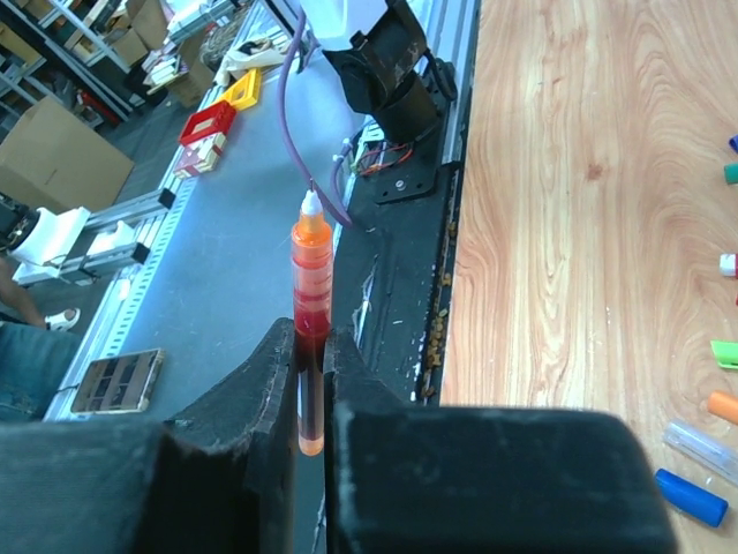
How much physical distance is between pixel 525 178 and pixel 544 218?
2.06 inches

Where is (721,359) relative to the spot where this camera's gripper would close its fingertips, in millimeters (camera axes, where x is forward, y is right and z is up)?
(147, 217, -30)

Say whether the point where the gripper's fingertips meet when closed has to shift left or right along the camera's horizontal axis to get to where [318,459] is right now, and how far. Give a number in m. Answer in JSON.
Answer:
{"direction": "left", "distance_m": 0.025}

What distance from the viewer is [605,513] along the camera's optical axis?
1.21 inches

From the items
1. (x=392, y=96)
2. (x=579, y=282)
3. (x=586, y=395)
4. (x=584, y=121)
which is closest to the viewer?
(x=586, y=395)

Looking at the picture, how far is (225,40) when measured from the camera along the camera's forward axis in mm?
1305

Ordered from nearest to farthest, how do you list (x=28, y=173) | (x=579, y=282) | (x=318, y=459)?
(x=579, y=282) → (x=318, y=459) → (x=28, y=173)

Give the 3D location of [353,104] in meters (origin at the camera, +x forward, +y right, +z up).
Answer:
(0.501, -0.016, 0.175)

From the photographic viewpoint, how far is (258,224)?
2.098 feet

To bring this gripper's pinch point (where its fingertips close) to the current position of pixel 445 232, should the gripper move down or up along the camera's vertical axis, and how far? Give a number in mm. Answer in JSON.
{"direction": "up", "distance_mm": 59}

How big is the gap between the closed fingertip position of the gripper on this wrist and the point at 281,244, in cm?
45.3

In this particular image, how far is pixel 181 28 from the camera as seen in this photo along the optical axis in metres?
1.298

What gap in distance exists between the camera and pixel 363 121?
63.6cm

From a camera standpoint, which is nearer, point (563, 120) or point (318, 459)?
point (318, 459)

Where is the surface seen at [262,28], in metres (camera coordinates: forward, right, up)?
(0.963, -0.212, 0.494)

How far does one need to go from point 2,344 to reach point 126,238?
37.7cm

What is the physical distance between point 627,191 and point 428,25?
408 millimetres

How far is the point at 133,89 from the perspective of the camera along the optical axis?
393.0 cm

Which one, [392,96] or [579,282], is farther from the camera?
[392,96]

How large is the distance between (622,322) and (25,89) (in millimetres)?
5229

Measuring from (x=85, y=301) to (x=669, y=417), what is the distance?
290.9 centimetres

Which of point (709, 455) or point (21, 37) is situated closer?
point (709, 455)

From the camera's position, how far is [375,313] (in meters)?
0.456

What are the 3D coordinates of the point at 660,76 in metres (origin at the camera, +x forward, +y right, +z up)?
(0.431, 0.245, 0.169)

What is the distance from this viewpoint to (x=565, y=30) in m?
0.525

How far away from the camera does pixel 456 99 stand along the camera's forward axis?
550mm

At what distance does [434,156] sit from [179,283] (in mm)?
387
